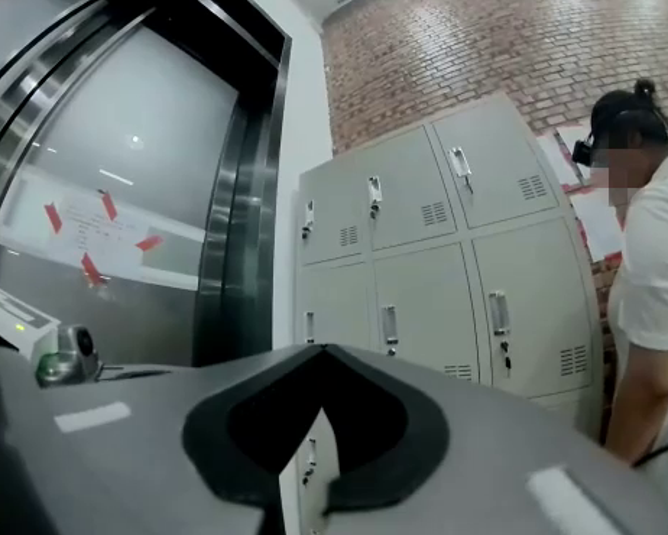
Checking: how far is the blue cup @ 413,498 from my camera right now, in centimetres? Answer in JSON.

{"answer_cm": null}

